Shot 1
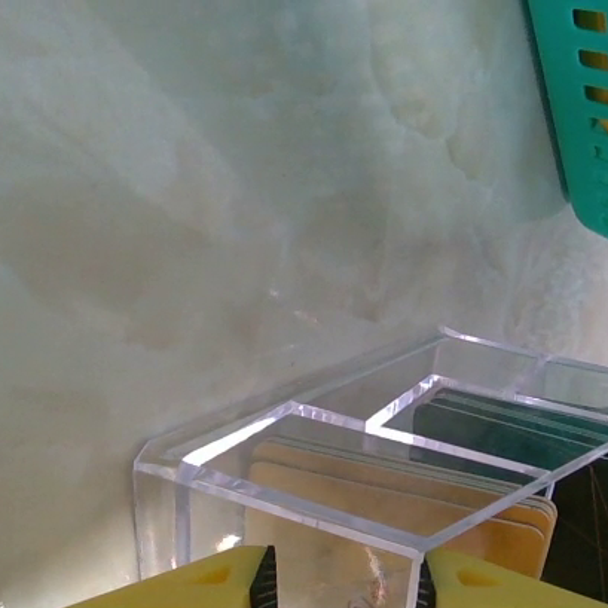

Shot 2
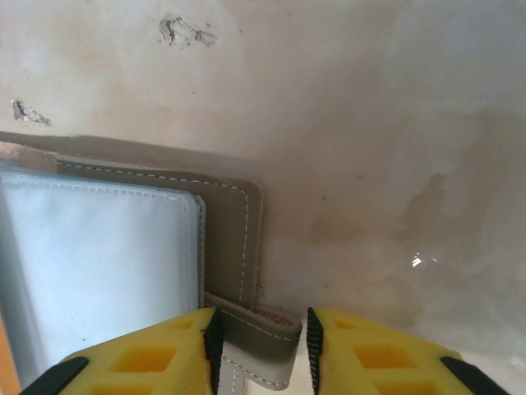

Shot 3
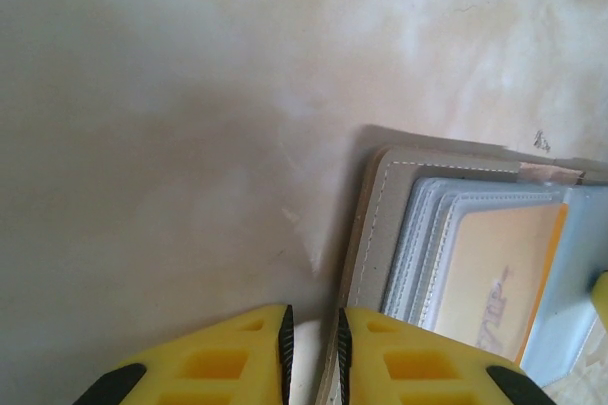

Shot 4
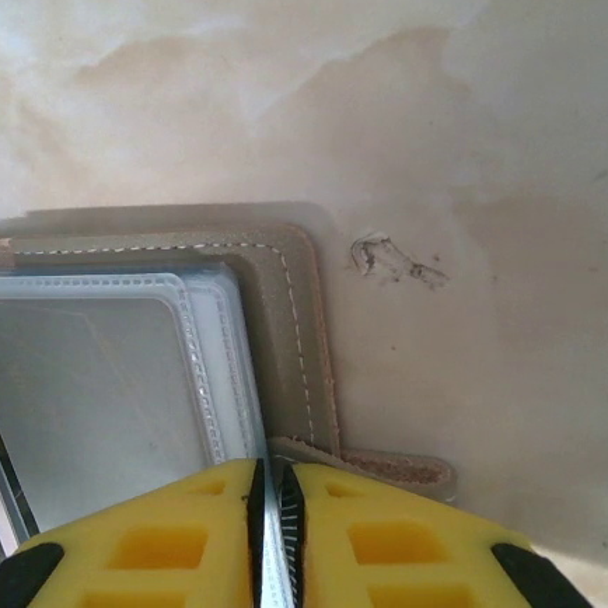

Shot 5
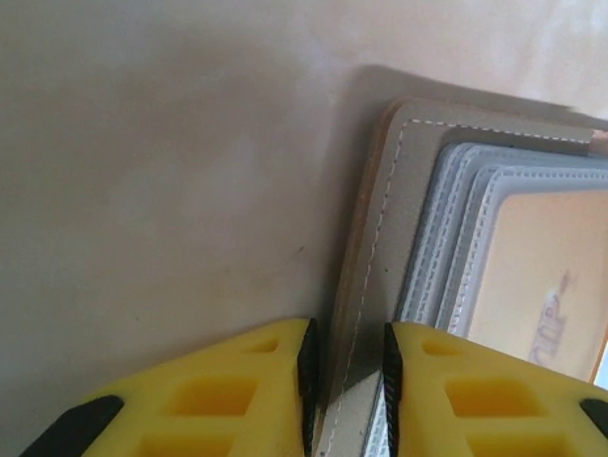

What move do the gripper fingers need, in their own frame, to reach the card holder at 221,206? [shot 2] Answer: Left by 1 centimetre; up by 3 centimetres; forward by 1 centimetre.
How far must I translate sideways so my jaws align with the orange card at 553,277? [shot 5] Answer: Right by 5 centimetres.
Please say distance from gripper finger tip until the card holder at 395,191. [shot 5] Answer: 3 centimetres.
